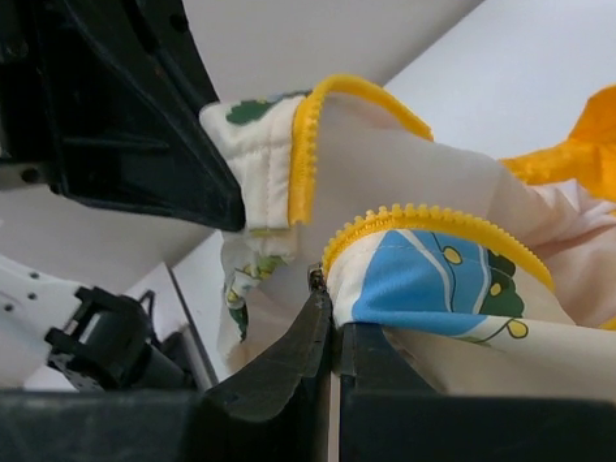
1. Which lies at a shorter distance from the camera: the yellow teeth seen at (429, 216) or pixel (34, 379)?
yellow teeth seen at (429, 216)
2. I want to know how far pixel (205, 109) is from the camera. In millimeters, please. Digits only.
173
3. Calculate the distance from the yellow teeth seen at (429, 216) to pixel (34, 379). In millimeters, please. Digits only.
801
